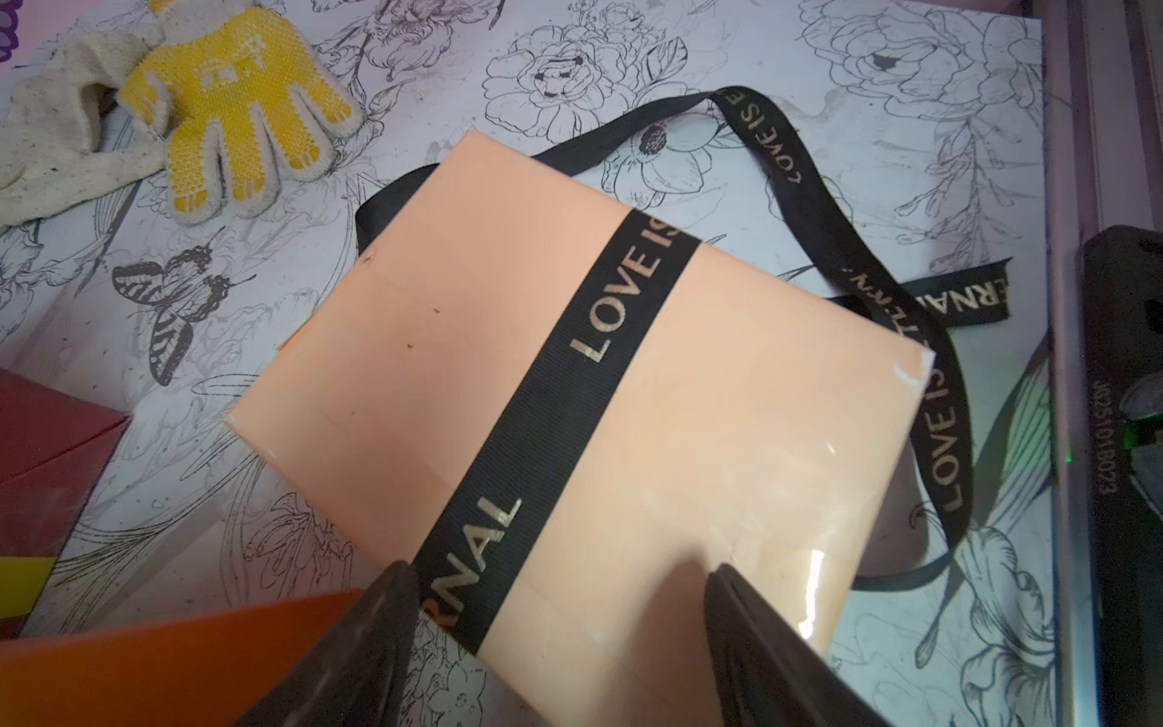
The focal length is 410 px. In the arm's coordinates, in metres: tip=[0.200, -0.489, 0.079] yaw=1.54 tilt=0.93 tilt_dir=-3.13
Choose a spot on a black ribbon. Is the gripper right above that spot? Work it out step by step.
Black ribbon: pixel (586, 391)
Spot straight below the gripper: (563, 585)
Error right in the picture ≈ 0.007 m
Error up in the picture ≈ 0.045 m
Picture right, in the arm's axes = (cos(yaw), sin(yaw)) = (cos(1.54), sin(1.54)) = (0.031, 1.000)
Picture up, in the arm's axes = (-sin(yaw), cos(yaw)) = (-1.000, 0.031)
Move = error right · picture right + error up · picture up = 0.007 · (0.031, 1.000) + 0.045 · (-1.000, 0.031) = (-0.045, 0.008) m
Target = tip + move = (0.200, -0.489) + (-0.045, 0.008) = (0.155, -0.481) m
Length of the move = √((-0.045)² + 0.008²) = 0.046 m
Lined up (within 0.02 m)? 0.046 ≥ 0.02, so no
